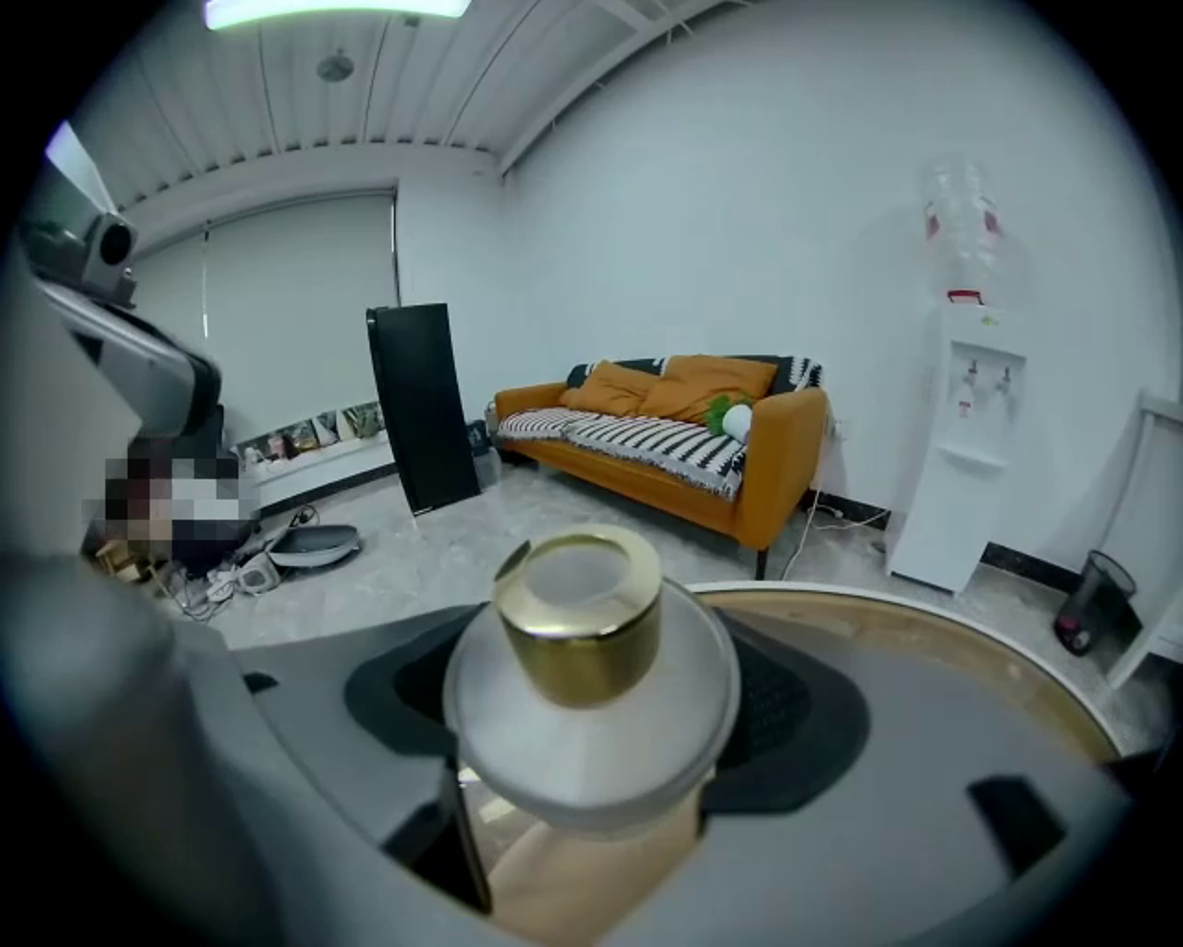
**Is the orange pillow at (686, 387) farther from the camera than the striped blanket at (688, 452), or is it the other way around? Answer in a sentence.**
I think the orange pillow.

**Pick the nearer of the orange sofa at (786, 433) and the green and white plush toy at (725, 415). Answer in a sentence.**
Pretty sure it's the orange sofa.

